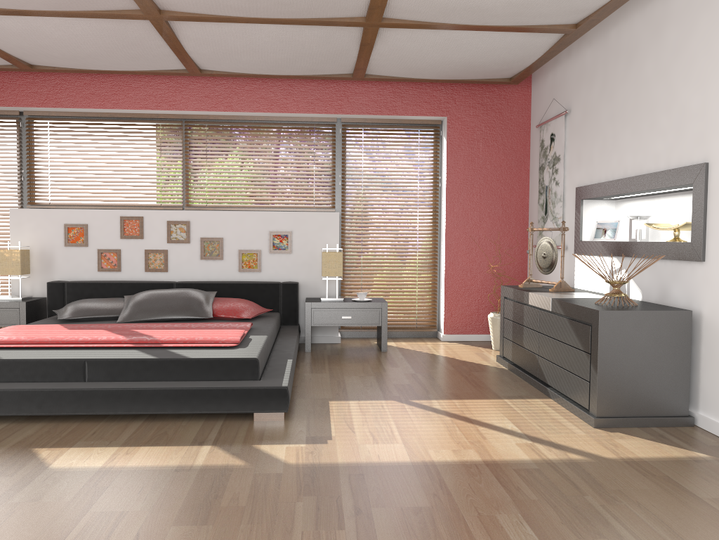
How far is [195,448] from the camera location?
2.85m

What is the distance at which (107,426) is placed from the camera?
3.17 meters

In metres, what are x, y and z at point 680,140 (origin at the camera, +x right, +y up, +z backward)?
(1.78, 0.72, -3.46)

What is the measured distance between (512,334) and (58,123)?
14.6ft

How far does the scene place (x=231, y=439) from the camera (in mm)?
2988

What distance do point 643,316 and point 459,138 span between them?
3.03m

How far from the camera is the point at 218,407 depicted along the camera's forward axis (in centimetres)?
324

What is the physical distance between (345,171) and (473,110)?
1.33m

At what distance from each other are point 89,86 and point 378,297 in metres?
3.25

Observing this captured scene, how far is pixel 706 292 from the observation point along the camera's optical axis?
127 inches

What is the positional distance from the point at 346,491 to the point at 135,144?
175 inches

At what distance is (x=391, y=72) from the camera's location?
17.2 ft

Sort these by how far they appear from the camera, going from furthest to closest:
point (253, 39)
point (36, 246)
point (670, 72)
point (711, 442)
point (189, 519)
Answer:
point (36, 246), point (253, 39), point (670, 72), point (711, 442), point (189, 519)

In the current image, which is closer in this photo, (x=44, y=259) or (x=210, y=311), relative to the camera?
(x=210, y=311)

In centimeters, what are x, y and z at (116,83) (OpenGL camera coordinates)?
(-217, 167, -557)

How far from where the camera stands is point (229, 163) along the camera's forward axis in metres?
5.87

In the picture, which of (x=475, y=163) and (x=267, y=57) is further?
(x=475, y=163)

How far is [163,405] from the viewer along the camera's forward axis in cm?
322

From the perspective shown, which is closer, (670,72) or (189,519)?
(189,519)

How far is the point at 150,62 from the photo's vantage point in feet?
16.3

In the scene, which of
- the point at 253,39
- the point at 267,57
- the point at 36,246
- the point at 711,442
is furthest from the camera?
the point at 36,246

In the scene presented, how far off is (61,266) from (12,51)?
181 cm

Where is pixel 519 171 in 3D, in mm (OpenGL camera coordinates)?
(1514, 924, -5875)
